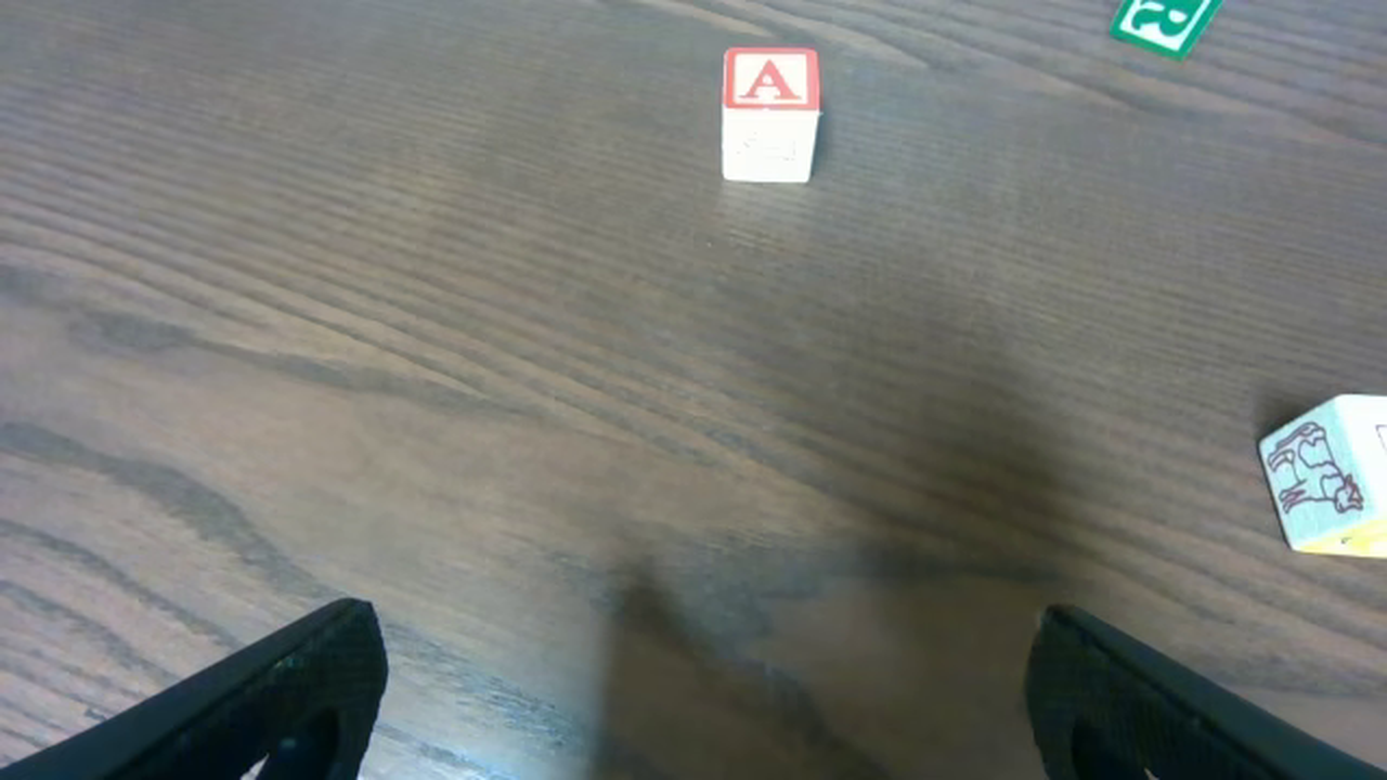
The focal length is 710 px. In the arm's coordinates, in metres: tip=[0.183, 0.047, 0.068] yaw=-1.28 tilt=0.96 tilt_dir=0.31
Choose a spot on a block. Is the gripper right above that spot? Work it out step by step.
Block: at (768, 74)
Where the gripper would land: (699, 699)
Offset right in the picture ≈ 0.021 m
Offset up in the picture ≈ 0.179 m
Picture right, in the arm's axes = (cos(yaw), sin(yaw)) = (cos(-1.28), sin(-1.28)) = (0.287, -0.958)
Picture up, in the arm's axes = (-sin(yaw), cos(yaw)) = (0.958, 0.287)
Move = offset right * picture right + offset up * picture up = 0.021 * (0.287, -0.958) + 0.179 * (0.958, 0.287) = (0.178, 0.031) m
Target = tip + move = (0.183, 0.047) + (0.178, 0.031) = (0.361, 0.078) m
Distance to move = sqrt(0.178^2 + 0.031^2) = 0.181 m
Lined up (within 0.02 m)? 0.181 >= 0.02, so no
